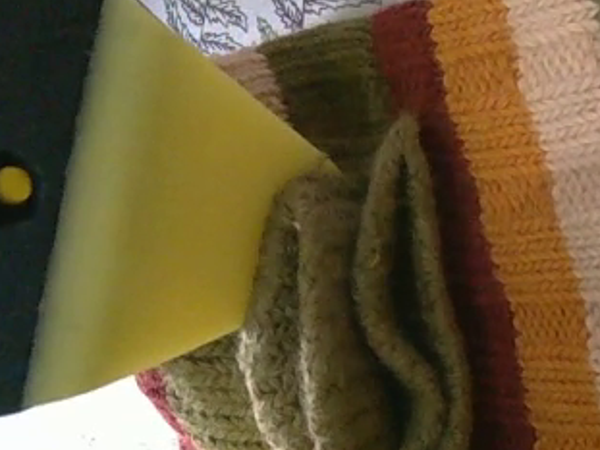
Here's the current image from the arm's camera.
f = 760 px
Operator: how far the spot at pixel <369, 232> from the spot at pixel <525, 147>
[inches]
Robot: 0.8 inches
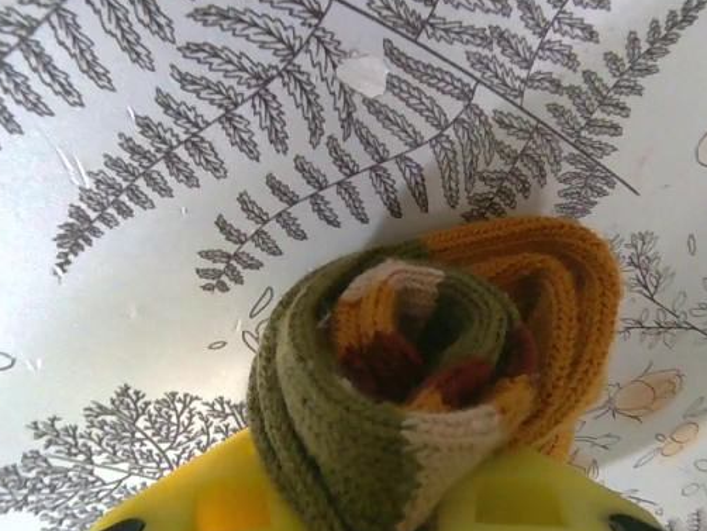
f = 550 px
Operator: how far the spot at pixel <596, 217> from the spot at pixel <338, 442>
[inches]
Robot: 2.7 inches
